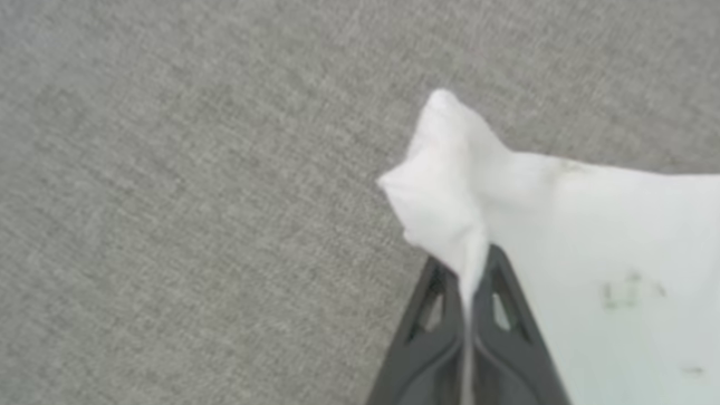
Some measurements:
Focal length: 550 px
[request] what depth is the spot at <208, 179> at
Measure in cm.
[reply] 13.0 cm.
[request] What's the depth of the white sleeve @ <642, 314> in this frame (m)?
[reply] 0.114 m.
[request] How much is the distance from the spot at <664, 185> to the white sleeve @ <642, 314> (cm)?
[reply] 3.1 cm.
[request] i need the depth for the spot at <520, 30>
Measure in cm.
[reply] 13.3 cm.
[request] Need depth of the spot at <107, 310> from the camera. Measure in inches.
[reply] 4.9 in.
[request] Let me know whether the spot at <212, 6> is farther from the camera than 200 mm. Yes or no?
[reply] No.
